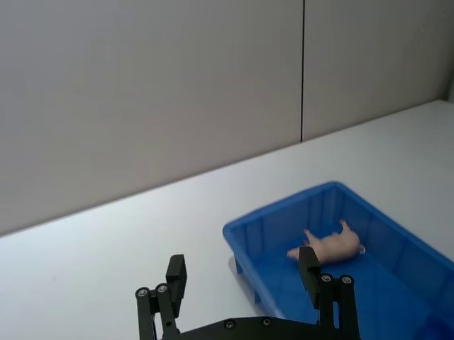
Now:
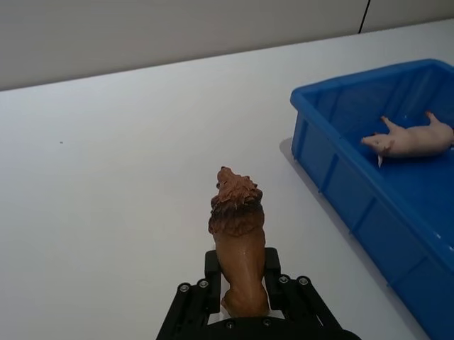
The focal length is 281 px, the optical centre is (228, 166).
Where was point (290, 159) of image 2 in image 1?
[235, 274]
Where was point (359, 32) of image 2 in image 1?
[300, 140]
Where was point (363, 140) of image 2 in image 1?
[288, 253]
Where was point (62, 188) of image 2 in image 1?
[52, 323]
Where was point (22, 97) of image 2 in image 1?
[26, 238]
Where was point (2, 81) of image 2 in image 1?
[11, 226]
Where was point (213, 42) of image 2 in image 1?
[180, 169]
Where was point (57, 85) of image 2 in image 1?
[54, 223]
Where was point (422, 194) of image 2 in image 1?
hidden
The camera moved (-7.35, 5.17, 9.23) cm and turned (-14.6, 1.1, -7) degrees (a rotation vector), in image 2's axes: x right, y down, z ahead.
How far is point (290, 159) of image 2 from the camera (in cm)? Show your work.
In image 1: (235, 274)
Lens distortion: small
Corrected for the turn = (235, 274) rotated by (14.6, -1.1, 7) degrees = (221, 198)
Parallax in x = 221 - 290 = -69 px
Pixels from centre = 221 - 228 = -7 px
Depth = (focal length × move right - pixels from centre × move ahead) / parallax = (281 × (-7.35) - (-7) × 9.23) / (-69) = (-2065.35 - (-64.61)) / (-69) = -2000.74 / (-69) = 29.0 cm
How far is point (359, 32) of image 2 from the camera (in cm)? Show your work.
In image 1: (300, 140)
Lens distortion: small
Corrected for the turn = (300, 140) rotated by (14.6, -1.1, 7) degrees = (305, 74)
Parallax in x = 305 - 359 = -54 px
Pixels from centre = 305 - 228 = 77 px
Depth = (focal length × move right - pixels from centre × move ahead) / parallax = (281 × (-7.35) - 77 × 9.23) / (-54) = (-2065.35 - 710.71) / (-54) = -2776.06 / (-54) = 51.4 cm
